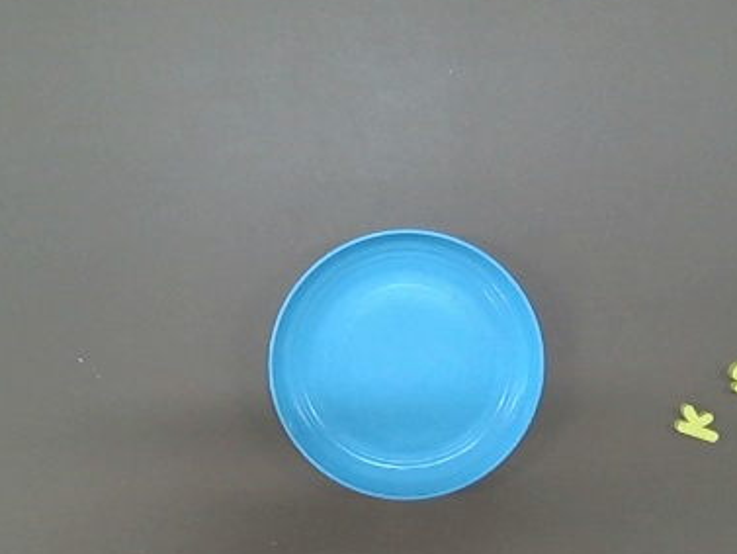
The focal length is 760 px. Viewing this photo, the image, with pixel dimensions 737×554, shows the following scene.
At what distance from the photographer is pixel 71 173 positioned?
1.820 ft

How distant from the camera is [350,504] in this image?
0.571 m

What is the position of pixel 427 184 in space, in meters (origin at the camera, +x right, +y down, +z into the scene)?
(0.042, -0.065, 0.557)

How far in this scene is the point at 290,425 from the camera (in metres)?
0.541

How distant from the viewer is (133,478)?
56.9cm

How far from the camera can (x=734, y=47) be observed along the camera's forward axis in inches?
21.67

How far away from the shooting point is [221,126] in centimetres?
55.3

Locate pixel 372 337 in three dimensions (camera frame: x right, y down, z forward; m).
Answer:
(0.003, 0.045, 0.557)

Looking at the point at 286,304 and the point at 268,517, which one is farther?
the point at 268,517

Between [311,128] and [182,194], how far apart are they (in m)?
0.104

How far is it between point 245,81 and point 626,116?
0.894 ft

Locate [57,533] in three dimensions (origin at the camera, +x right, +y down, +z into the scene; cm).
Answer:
(-24.2, 19.9, 57.1)

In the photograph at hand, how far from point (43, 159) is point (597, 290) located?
0.413 m

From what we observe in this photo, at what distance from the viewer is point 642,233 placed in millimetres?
559

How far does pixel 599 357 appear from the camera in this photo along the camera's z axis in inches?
22.22

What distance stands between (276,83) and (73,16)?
0.485 ft

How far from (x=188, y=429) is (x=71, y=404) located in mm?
90

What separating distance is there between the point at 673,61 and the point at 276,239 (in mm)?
310

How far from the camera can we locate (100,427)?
0.567m
